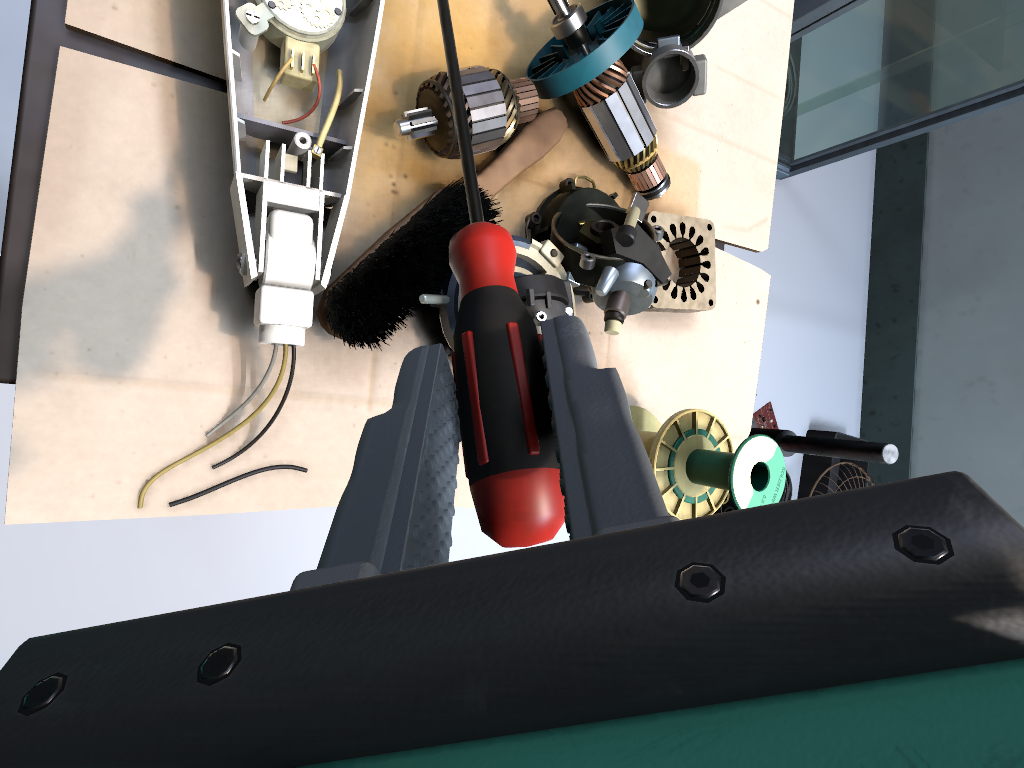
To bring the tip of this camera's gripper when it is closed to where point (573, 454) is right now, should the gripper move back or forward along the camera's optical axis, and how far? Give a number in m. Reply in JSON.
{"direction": "back", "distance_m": 0.053}

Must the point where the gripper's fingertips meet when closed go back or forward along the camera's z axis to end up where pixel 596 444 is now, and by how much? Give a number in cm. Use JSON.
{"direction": "back", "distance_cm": 5.4}

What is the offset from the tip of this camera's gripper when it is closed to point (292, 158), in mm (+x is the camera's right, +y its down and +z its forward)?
(-104, -105, 135)

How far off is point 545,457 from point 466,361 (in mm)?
30

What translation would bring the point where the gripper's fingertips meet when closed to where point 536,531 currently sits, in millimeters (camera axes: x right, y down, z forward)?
(8, 37, -24)

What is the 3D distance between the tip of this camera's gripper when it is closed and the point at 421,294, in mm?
174

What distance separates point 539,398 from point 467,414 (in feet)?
0.057

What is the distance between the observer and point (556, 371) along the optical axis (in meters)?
0.123

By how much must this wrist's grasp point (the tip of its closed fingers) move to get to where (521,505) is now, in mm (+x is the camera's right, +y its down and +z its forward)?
(5, 31, -25)

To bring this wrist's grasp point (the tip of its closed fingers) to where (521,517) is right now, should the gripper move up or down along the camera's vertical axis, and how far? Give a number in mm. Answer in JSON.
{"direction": "down", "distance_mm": 34}

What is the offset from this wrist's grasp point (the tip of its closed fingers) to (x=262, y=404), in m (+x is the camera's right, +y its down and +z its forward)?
(-0.124, 0.015, 0.148)

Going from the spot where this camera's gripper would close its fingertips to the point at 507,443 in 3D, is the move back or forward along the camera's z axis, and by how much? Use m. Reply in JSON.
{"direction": "back", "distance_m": 0.021}

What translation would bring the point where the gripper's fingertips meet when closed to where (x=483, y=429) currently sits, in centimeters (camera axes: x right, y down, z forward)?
(-0.3, 1.5, -1.8)

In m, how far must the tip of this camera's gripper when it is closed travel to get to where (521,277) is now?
0.166

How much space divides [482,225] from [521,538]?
0.082 meters

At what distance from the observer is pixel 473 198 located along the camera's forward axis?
0.560ft

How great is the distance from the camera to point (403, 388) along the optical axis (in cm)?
13.2

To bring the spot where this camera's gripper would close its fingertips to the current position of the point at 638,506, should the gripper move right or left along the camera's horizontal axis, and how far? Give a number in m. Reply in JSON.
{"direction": "right", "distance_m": 0.021}

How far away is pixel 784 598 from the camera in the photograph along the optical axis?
5.4cm

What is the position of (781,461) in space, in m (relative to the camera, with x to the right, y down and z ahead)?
(0.161, 0.046, 0.354)
